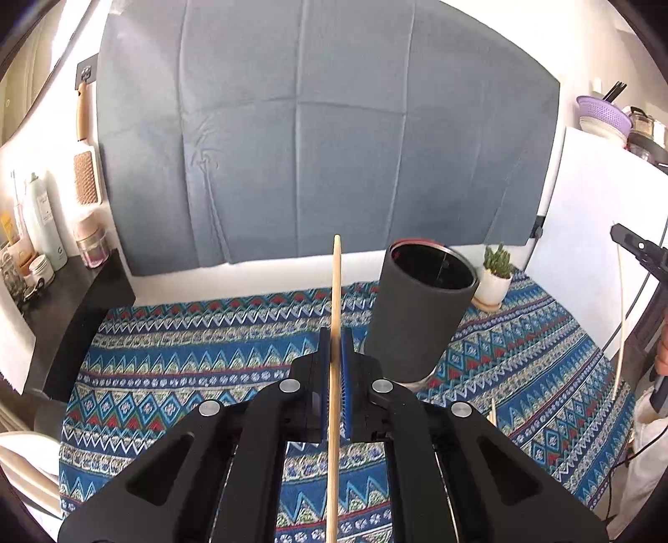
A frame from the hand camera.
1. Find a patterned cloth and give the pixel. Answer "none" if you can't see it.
(x=188, y=354)
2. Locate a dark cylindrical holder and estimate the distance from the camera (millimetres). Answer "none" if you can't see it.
(x=421, y=309), 232 mm
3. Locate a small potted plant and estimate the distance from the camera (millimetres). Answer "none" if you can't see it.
(x=496, y=272), 425 mm
